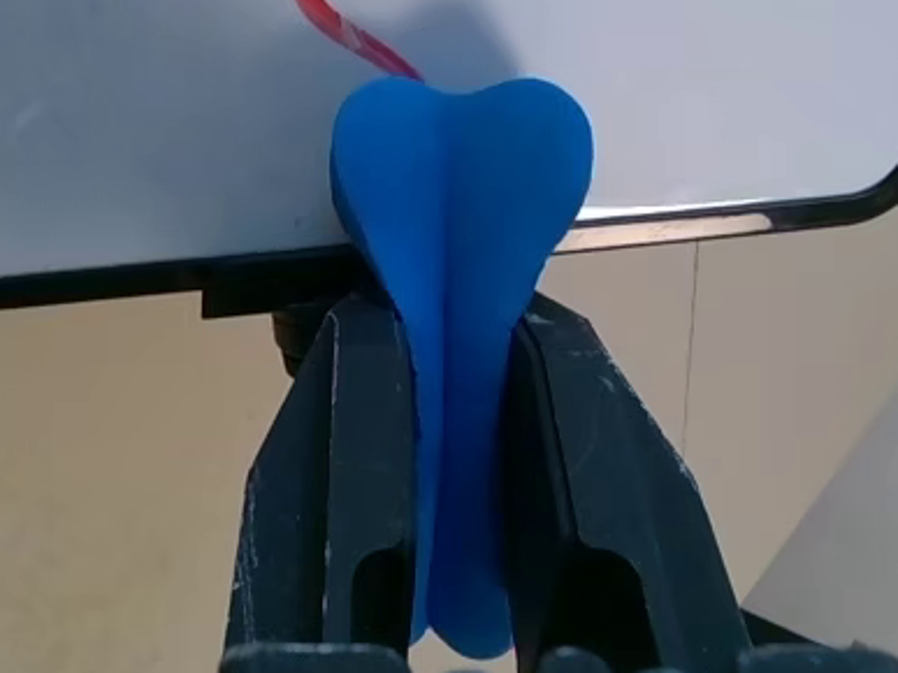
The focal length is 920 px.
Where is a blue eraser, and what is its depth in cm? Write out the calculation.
Pixel: (458, 189)
Edges: (462, 96), (462, 653)
Size in the image = 653 - 96 = 557 px
True size ≈ 6.7 cm
Depth = focal length * true size / size in the image = 920 * 6.7 / 557 = 11.1 cm
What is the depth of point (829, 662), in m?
0.063
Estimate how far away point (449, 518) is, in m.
0.109
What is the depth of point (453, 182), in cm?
11.0
